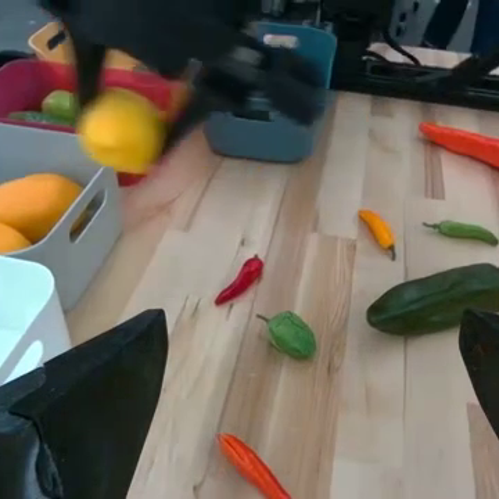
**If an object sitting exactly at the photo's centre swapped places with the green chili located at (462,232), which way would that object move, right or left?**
right

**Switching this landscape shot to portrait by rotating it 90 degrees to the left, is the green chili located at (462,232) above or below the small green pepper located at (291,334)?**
above

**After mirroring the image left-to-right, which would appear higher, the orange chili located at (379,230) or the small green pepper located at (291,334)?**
the orange chili

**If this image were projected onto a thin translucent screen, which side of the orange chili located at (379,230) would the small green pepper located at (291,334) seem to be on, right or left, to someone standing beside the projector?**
left

